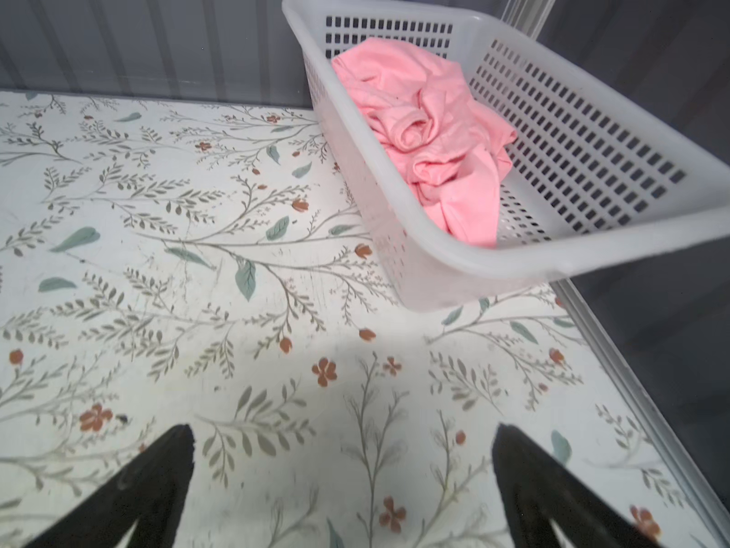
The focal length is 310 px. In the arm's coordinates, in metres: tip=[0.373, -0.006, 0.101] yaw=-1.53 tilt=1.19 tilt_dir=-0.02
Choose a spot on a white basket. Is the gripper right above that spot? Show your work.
White basket: at (615, 192)
Going straight down, the gripper lands at: (317, 490)
Gap right in the image ≈ 0.242 m
Gap up in the image ≈ 0.195 m
Image right, in the arm's axes = (cos(yaw), sin(yaw)) = (cos(-1.53), sin(-1.53)) = (0.041, -0.999)
Image up, in the arm's axes = (-sin(yaw), cos(yaw)) = (0.999, 0.041)
Move = gap right × image right + gap up × image up = 0.242 × (0.041, -0.999) + 0.195 × (0.999, 0.041) = (0.205, -0.234) m
Target = tip + move = (0.373, -0.006) + (0.205, -0.234) = (0.578, -0.240) m
Length of the move = √(0.205² + (-0.234)²) = 0.311 m
Lined up (within 0.02 m)? 0.311 ≥ 0.02, so no
